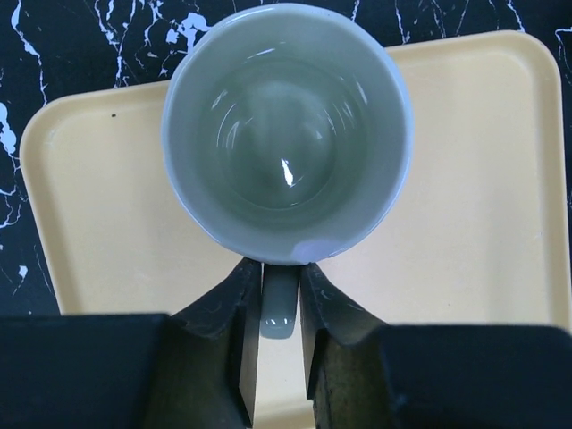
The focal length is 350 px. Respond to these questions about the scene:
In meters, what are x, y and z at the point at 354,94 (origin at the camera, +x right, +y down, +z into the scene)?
(0.026, -0.047, 0.133)

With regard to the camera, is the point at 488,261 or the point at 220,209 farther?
the point at 488,261

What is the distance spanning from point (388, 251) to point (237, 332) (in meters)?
0.164

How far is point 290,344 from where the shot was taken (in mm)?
221

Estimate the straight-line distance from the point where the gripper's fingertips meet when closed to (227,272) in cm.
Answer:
7.3

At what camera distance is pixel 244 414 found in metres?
0.082

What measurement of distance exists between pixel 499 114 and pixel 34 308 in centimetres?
30.6

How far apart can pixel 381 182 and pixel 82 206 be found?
0.554 ft

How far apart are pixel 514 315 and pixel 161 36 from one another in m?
0.280

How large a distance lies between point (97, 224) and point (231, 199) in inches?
4.20

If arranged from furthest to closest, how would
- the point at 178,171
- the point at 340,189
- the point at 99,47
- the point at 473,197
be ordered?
the point at 473,197 → the point at 99,47 → the point at 340,189 → the point at 178,171

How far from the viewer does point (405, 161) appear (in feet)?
0.394

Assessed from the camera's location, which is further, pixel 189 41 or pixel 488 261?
pixel 488 261

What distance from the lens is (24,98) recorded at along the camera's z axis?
193 millimetres

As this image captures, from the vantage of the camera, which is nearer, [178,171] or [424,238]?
[178,171]

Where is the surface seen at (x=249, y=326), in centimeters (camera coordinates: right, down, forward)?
(-1.0, 2.8, 8.8)

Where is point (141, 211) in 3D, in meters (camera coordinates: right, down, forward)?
(-0.085, -0.004, 0.203)

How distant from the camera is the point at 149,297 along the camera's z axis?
0.210 m

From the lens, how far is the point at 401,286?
8.71 inches

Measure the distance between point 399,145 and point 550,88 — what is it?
6.01 inches

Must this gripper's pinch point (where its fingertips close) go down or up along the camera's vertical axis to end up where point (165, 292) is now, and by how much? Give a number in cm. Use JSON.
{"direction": "down", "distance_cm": 2.6}

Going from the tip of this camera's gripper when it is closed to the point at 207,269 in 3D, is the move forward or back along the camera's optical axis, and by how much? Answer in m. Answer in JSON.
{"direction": "forward", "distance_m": 0.062}

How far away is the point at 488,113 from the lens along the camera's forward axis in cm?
21.0

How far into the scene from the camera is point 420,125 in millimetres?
209

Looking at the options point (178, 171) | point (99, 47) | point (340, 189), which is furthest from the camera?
point (99, 47)

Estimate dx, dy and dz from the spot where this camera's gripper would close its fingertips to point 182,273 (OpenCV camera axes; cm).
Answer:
(-6.1, 1.5, 6.1)

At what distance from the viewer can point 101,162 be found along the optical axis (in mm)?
197
